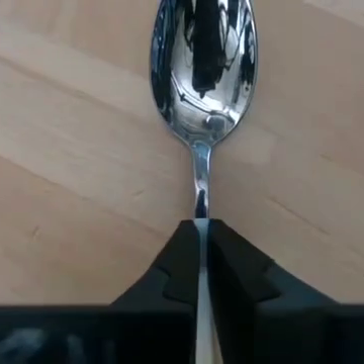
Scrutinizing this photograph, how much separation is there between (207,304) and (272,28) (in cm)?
9.2

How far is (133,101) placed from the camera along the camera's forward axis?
107mm

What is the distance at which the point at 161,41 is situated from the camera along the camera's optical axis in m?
0.098

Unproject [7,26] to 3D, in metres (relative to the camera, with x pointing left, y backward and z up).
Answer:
(0.059, -0.109, 0.053)

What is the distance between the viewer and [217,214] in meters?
0.105

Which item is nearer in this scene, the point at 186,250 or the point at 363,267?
the point at 186,250

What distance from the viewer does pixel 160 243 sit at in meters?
0.104

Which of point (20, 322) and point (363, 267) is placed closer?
point (20, 322)

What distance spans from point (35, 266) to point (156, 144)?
56 millimetres

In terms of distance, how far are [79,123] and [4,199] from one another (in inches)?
1.37

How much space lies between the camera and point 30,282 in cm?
10.4

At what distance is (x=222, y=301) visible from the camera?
0.263 feet

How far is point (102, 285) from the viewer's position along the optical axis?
0.104 meters

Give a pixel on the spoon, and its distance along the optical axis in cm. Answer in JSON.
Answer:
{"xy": [203, 61], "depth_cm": 9.7}

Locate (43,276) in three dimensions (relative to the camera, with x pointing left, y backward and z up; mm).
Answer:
(44, -104, -30)

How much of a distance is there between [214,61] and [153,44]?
0.020 meters

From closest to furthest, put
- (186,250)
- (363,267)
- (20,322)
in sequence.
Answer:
1. (20,322)
2. (186,250)
3. (363,267)

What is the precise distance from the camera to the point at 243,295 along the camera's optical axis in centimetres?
6.5
